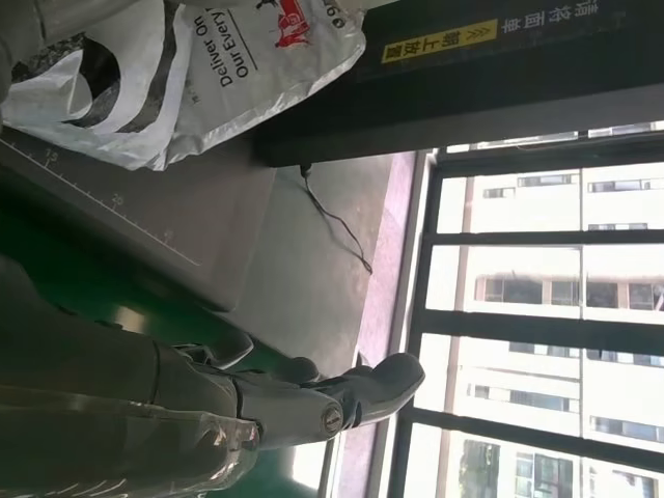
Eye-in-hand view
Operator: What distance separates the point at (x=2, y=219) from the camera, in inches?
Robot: 9.2
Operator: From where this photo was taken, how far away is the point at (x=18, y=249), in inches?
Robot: 9.7
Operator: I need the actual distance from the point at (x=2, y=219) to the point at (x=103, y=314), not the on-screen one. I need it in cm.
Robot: 9.4
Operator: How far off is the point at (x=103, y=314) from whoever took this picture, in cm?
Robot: 30.0
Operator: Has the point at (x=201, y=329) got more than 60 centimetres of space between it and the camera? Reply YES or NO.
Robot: NO
